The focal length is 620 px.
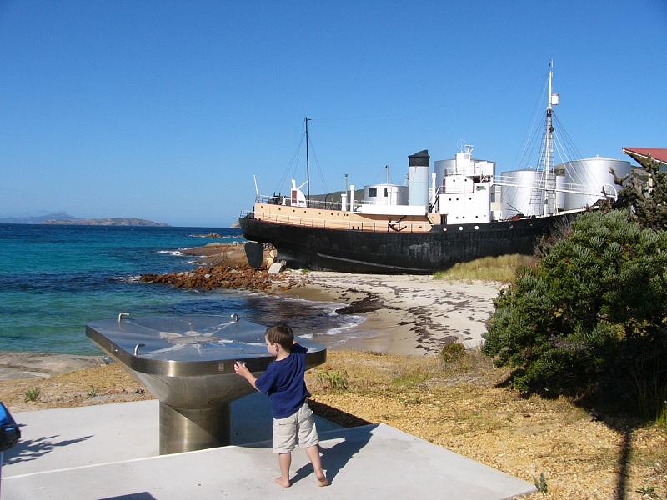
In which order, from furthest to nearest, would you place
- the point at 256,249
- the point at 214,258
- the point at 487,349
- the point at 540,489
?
the point at 214,258
the point at 256,249
the point at 487,349
the point at 540,489

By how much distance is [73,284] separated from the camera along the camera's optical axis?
32188 mm

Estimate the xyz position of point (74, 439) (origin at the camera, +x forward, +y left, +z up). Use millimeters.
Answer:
(5168, 2165, -1586)

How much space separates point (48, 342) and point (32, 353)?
6.97 ft

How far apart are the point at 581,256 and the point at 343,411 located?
2821 mm

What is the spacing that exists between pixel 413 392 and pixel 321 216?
28.4 metres

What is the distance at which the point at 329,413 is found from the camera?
635 cm

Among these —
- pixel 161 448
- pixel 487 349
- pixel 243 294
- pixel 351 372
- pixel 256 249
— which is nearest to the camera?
pixel 161 448

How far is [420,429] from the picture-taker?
18.5 feet

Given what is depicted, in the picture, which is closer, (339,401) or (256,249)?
(339,401)

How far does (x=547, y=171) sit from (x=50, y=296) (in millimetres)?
25905

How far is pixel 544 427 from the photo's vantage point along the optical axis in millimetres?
5430

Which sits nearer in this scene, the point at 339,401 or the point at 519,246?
the point at 339,401

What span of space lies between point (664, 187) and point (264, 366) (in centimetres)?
596

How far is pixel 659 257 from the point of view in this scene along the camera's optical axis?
5.50 meters

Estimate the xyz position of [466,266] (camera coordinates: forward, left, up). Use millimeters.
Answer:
(31406, -6758, -826)

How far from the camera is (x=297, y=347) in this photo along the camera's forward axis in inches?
166

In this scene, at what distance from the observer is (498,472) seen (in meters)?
4.28

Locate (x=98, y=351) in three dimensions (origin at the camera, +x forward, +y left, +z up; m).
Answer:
(14.04, 5.33, -2.30)

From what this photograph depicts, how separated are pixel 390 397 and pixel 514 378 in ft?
4.56

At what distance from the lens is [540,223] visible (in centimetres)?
3234

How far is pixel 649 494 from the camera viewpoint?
151 inches

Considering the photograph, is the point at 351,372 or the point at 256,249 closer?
the point at 351,372
